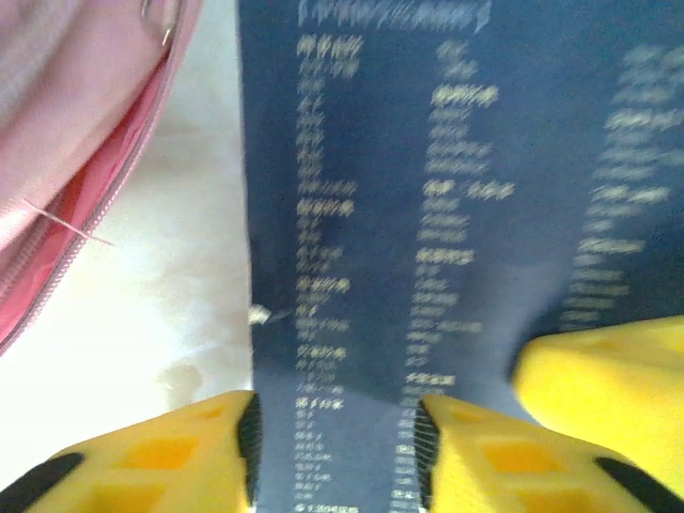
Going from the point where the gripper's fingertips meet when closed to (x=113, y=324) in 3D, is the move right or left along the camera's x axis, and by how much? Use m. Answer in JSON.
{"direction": "left", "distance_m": 0.075}

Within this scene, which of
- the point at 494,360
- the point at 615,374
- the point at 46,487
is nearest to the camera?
the point at 46,487

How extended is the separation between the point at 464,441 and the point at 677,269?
62mm

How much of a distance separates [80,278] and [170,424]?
0.081 metres

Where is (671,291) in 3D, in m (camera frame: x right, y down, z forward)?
(0.073, 0.007, 0.090)

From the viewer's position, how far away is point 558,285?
0.306 feet

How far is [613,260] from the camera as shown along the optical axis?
0.090 meters

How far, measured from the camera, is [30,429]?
5.50 inches

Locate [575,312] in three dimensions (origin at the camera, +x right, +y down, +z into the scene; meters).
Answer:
(0.055, 0.012, 0.095)

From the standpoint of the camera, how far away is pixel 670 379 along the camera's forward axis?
7.1cm

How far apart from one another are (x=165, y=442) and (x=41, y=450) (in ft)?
0.339

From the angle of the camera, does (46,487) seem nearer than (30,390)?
Yes

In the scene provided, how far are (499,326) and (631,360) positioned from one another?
0.085 ft

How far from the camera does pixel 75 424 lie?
0.471 ft

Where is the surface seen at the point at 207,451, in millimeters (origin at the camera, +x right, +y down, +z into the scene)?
(-20, 30, 66)

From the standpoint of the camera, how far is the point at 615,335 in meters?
0.089

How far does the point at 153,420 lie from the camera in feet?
0.248

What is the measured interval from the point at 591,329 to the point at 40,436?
17.2 cm

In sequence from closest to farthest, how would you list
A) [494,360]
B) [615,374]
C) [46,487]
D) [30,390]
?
1. [46,487]
2. [615,374]
3. [494,360]
4. [30,390]

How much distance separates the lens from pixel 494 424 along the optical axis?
0.075 metres

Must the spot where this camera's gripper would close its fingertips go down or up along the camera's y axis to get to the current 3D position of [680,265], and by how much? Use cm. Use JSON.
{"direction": "up", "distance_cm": 3.3}

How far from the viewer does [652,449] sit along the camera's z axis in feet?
0.238

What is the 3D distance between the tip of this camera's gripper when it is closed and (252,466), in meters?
0.021

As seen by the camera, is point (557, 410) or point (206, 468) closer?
point (206, 468)

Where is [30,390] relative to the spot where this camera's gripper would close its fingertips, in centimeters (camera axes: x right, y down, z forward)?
(-10.1, 0.9, 4.3)
